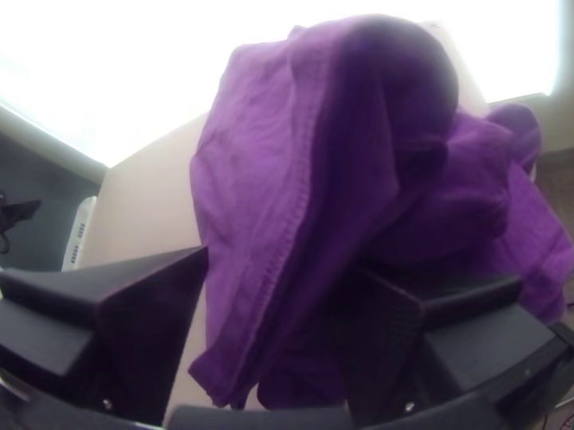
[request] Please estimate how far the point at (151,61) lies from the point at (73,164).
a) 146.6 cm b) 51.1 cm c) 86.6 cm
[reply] a)
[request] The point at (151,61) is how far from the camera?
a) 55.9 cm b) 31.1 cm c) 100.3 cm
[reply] a)
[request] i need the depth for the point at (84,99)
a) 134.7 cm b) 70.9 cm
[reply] b)
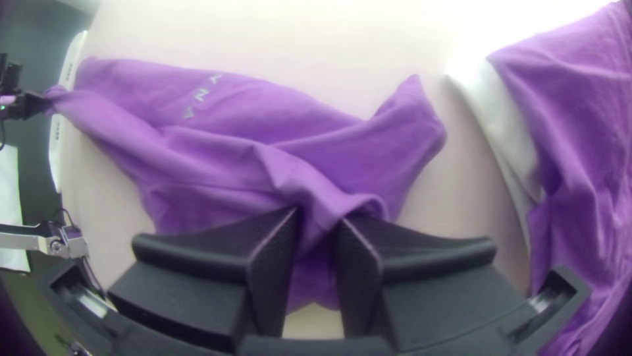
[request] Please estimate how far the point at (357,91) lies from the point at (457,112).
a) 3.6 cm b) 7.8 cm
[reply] b)
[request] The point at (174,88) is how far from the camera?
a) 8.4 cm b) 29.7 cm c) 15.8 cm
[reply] c)
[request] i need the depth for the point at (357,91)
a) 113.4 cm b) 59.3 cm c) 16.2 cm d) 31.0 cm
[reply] c)
